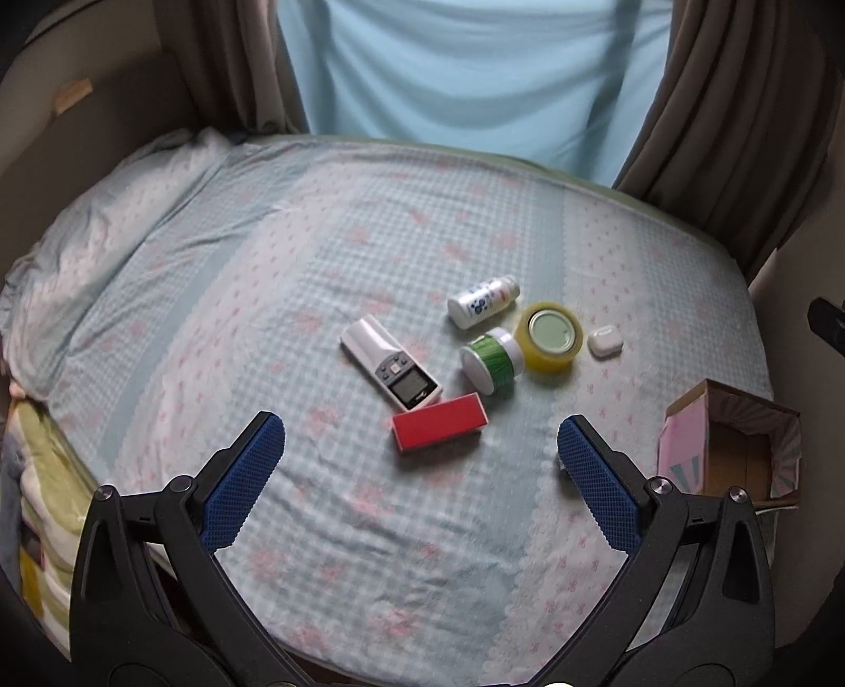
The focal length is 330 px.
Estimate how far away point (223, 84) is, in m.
0.712
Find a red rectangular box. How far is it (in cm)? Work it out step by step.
Position in the image: (438, 423)
Edges: (394, 436), (484, 409)
Apparent size = sqrt((484 - 394)^2 + (436 - 409)^2) = 94 px
Real size ≈ 10.8 cm
Distance = focal length * real size / apparent size = 330 * 10.8 / 94 = 37.9 cm
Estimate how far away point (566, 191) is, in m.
0.661
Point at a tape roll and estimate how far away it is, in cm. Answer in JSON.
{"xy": [552, 335], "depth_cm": 42.2}
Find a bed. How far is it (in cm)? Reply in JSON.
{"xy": [263, 275], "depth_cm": 51.7}
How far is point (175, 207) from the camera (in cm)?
63.0
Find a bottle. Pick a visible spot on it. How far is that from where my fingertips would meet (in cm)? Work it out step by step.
Where the fingertips would meet: pixel (422, 408), depth ≈ 13.1 cm
Bottle: pixel (484, 302), depth ≈ 44.7 cm
Ahead = object depth - fingertip depth = 44.7 - 13.1 = 31.6 cm
Right of the fingertips ≈ 8.6 cm
Down from the fingertips ≈ -6.4 cm
Straight-line distance = sqrt(ahead^2 + right^2 + down^2) = sqrt(31.6^2 + 8.6^2 + (-6.4)^2) = 33.4 cm
